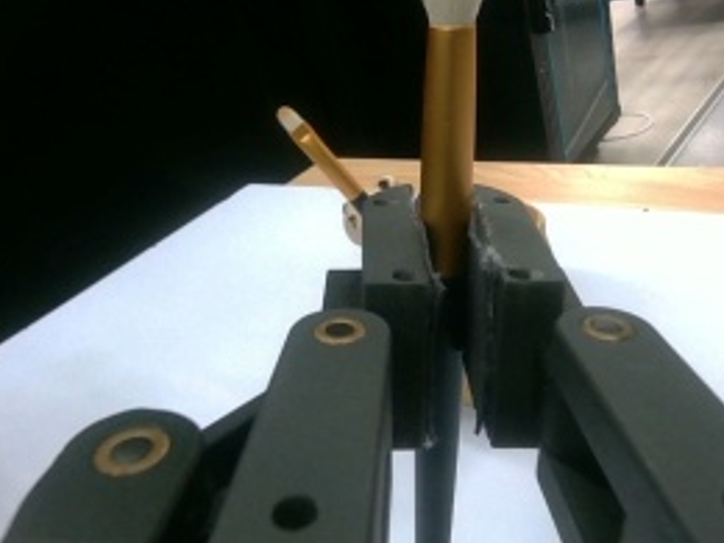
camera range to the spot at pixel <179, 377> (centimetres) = 37.3
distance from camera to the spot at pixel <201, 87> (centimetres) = 127.3
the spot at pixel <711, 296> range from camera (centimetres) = 28.9
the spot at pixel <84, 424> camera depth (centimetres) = 36.2
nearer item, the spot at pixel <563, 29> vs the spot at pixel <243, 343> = spot at pixel <243, 343>
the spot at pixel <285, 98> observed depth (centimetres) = 142.2
